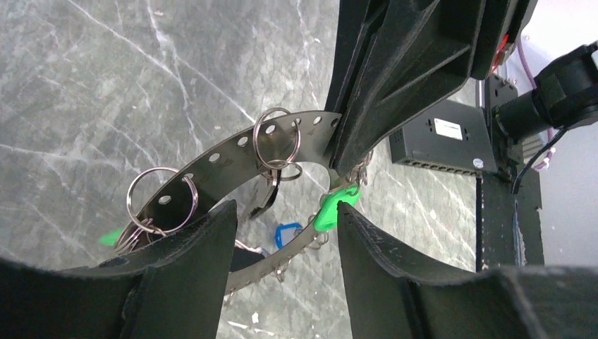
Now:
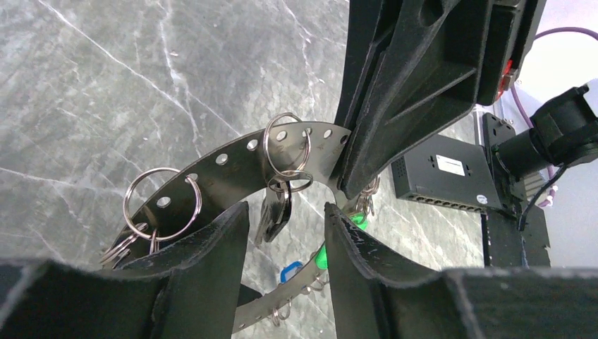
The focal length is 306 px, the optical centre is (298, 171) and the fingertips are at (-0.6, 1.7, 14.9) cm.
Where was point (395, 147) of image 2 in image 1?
[387, 124]
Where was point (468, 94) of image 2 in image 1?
[462, 70]
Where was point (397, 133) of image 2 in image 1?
[389, 112]
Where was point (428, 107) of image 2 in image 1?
[421, 84]
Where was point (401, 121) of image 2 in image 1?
[393, 100]
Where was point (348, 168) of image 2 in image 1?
[339, 149]
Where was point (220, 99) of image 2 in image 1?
[210, 62]
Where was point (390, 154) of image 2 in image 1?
[381, 132]
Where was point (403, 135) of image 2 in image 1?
[395, 113]
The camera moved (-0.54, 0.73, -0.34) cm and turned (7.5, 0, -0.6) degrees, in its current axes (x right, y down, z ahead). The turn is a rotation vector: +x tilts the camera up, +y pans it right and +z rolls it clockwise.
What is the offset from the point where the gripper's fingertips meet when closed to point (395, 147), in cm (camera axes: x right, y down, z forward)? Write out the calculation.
Match in image 1: (387, 124)
Lens distortion: small, but the shift is too small to rely on once the turn is undone
Depth by eye ≈ 14.5 cm
Right of the camera = (x - centre x) · depth / focal length = (395 - 298) · 14.5 / 306 = 4.6 cm
Down from the camera = (y - centre y) · depth / focal length = (147 - 171) · 14.5 / 306 = -1.1 cm
Offset = (right, down, depth) - fingertips = (4.6, -1.1, 14.5) - (-0.6, 1.7, 14.9) = (5.2, -2.8, -0.4) cm
Between the fingers? no
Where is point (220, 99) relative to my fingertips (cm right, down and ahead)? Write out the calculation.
Match in image 1: (210, 62)
Lens distortion: small
Without the rotation = (210, 62) rotated by (-7.5, 0, 0.6) degrees = (214, 104)
Parallax in x = 214 - 220 = -6 px, too small to triangulate
Depth by eye ≈ 33.8 cm
Right of the camera = (x - centre x) · depth / focal length = (220 - 298) · 33.8 / 306 = -8.6 cm
Down from the camera = (y - centre y) · depth / focal length = (99 - 171) · 33.8 / 306 = -8.0 cm
Offset = (right, down, depth) - fingertips = (-8.6, -8.0, 33.8) - (-0.6, 1.7, 14.9) = (-8.0, -9.7, 18.9) cm
Between the fingers? no
